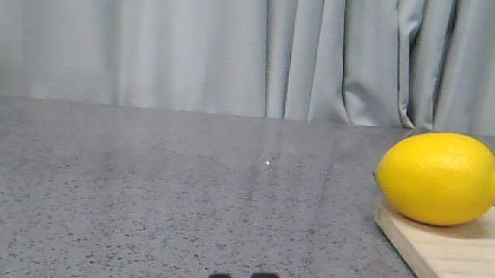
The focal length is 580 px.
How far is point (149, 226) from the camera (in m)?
0.421
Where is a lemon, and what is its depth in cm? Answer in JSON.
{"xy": [441, 178], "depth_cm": 39.1}
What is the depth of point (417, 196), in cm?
40.2
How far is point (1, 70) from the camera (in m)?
0.743
